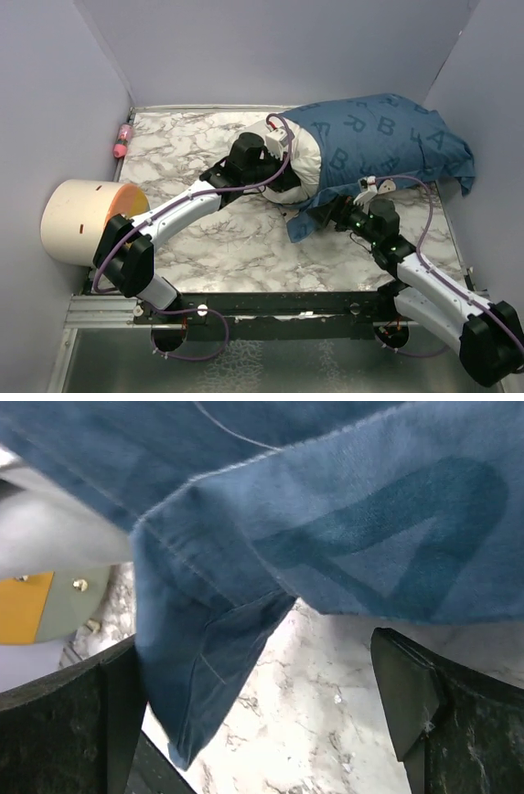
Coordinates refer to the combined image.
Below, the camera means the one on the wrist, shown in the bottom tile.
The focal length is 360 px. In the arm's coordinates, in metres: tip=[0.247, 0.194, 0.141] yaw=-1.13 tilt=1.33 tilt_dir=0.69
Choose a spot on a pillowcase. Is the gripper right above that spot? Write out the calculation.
Pillowcase: at (201, 644)
Spot straight below the gripper: (263, 635)
Offset right in the image ≈ -0.003 m
Offset up in the image ≈ -0.007 m
Image right, in the arm's axes = (cos(yaw), sin(yaw)) = (cos(-1.13), sin(-1.13)) = (0.427, -0.904)
Image up, in the arm's axes = (-sin(yaw), cos(yaw)) = (0.904, 0.427)
Move = offset right × image right + offset up × image up = -0.003 × (0.427, -0.904) + (-0.007) × (0.904, 0.427) = (-0.008, 0.000) m
Goal = tip + move = (0.247, 0.194) + (-0.008, 0.000) = (0.239, 0.194) m
Length of the move = √((-0.008)² + 0.000²) = 0.008 m
Lined up (within 0.02 m)? 0.008 < 0.02, so yes
